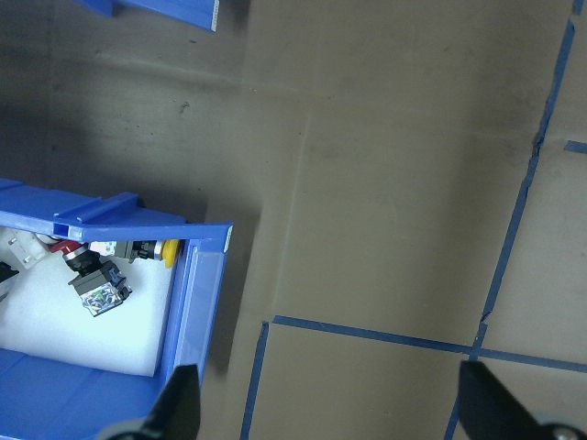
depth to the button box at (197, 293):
15.6 in.
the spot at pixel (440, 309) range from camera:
18.4 in.
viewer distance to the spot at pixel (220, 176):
17.1 in.
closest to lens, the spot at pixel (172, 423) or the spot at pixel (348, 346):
The spot at pixel (172, 423).
